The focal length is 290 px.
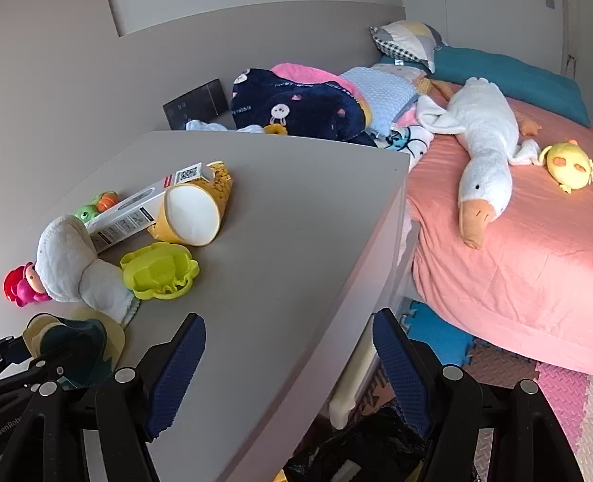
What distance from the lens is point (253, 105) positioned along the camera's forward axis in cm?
56.9

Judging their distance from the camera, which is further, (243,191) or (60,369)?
(243,191)

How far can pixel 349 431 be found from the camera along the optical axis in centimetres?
62.6

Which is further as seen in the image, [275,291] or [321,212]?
[321,212]

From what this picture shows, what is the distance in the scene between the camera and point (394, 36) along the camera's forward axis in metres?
1.278

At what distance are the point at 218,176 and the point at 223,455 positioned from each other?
216mm

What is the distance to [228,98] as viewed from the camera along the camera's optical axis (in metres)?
0.650

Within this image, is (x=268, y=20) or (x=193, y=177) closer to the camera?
(x=193, y=177)

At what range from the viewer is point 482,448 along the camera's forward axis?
54.9 centimetres

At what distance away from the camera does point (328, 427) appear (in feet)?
1.938

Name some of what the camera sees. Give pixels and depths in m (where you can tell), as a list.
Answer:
- bib (71, 345): 0.136 m
- pink bed (547, 255)
- black bag (358, 467): 0.588 m
- goose plush (481, 147): 0.647 m

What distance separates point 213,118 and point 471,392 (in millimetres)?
703

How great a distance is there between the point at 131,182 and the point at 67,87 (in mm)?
240

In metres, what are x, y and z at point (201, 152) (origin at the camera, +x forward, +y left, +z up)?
(0.370, 0.130, 0.121)

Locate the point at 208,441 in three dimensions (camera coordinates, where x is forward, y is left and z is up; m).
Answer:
(0.123, 0.046, -0.108)

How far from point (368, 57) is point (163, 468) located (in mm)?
1760

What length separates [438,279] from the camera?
0.716m

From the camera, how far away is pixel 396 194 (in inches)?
9.97
